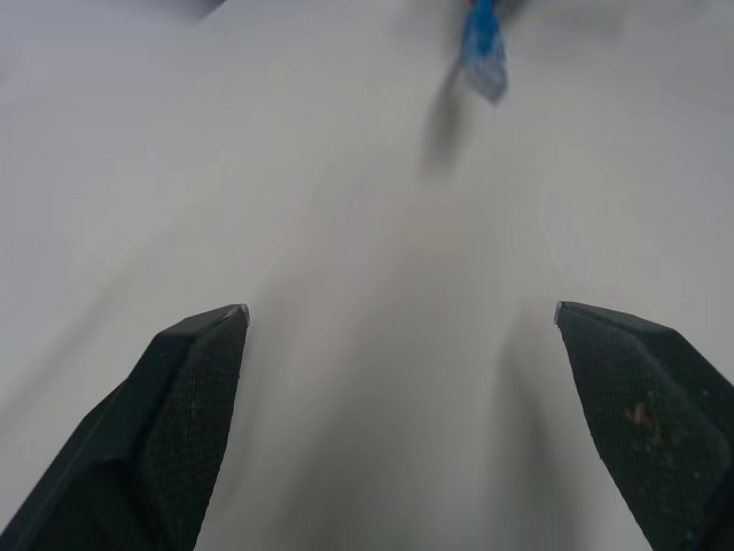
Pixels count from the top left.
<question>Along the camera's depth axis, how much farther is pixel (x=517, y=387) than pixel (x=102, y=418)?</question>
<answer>0.05 meters.</answer>
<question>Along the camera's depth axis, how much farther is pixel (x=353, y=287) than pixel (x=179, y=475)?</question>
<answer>0.07 meters.</answer>
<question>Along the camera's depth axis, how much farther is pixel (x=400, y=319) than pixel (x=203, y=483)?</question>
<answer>0.05 meters.</answer>
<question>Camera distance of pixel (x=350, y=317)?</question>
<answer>0.13 meters.</answer>
